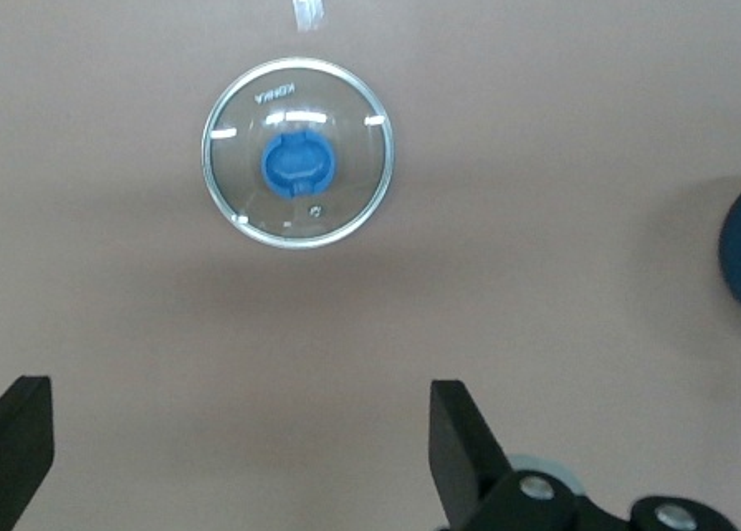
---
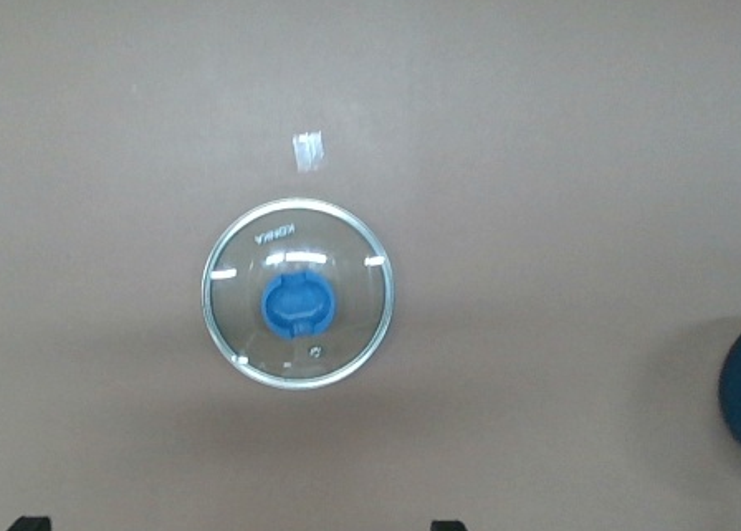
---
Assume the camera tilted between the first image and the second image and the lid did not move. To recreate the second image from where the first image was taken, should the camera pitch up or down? up
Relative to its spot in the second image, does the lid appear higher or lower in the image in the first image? higher
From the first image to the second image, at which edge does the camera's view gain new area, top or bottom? top
